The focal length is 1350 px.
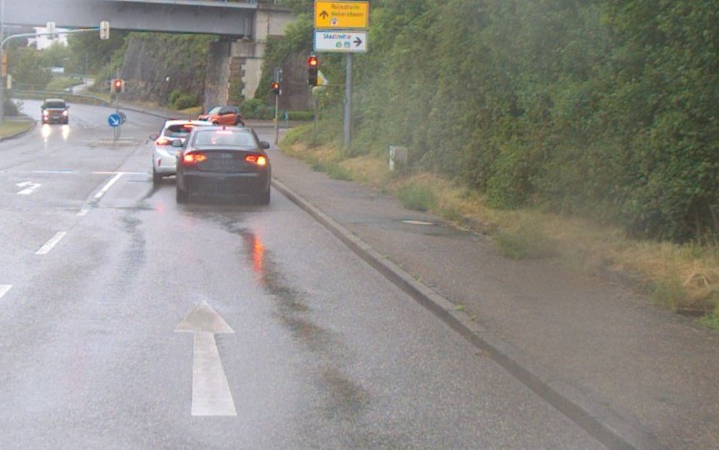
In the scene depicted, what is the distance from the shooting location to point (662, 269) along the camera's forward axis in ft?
44.2

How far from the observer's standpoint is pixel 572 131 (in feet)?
60.6

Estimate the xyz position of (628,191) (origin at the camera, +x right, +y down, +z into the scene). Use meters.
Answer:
(3.20, -0.39, 16.49)

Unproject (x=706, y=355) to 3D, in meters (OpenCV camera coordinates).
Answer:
(2.38, 0.85, 9.66)

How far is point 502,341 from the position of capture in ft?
31.4

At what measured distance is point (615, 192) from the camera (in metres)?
17.1

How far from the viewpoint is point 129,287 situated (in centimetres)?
1271

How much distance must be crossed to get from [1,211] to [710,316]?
13.0 m

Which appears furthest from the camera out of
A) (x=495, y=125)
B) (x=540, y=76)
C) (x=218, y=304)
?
(x=495, y=125)

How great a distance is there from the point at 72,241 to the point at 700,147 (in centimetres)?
764

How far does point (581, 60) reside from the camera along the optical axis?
18716mm

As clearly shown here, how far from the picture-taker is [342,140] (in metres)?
44.0

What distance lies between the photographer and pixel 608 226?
684 inches

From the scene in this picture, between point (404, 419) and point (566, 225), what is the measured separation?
10759 millimetres

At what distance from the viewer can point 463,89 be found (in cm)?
2590

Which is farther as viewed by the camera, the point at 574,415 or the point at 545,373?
the point at 545,373

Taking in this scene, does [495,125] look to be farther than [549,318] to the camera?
Yes

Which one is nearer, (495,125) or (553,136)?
(553,136)

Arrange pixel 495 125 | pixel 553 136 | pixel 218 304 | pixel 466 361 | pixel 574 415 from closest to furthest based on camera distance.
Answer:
pixel 574 415 < pixel 466 361 < pixel 218 304 < pixel 553 136 < pixel 495 125

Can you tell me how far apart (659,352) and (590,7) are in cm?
1036

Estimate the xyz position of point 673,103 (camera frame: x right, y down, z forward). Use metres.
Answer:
(3.45, -1.28, 15.18)

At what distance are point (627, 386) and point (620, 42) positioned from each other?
9400 millimetres

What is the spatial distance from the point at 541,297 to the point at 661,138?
370 centimetres
